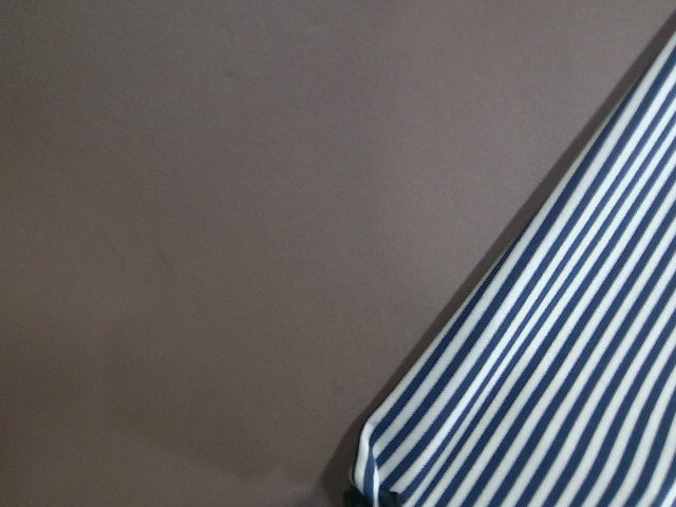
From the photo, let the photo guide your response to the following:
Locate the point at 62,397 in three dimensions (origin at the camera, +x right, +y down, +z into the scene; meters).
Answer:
(-0.091, 0.047, 0.163)

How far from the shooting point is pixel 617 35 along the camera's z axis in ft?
0.570

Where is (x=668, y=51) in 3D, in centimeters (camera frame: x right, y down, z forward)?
(11.6, -7.2, 17.1)

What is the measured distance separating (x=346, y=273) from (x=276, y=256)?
0.081 ft

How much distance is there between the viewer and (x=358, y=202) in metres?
0.168

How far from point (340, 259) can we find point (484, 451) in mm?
77

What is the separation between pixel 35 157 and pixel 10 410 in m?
0.085

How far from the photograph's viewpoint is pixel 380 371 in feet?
0.541

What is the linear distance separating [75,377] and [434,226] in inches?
5.15

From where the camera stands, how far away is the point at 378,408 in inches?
6.32

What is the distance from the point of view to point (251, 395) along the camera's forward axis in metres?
0.164

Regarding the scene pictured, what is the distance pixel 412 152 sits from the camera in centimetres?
17.0

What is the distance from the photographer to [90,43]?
0.562 feet

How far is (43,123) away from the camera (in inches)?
6.66

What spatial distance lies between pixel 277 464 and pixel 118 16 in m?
0.164

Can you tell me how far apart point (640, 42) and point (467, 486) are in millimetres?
164

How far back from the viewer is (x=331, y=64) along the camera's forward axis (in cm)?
17.2

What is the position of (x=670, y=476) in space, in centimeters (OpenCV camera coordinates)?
(10.6, 7.0, 15.5)
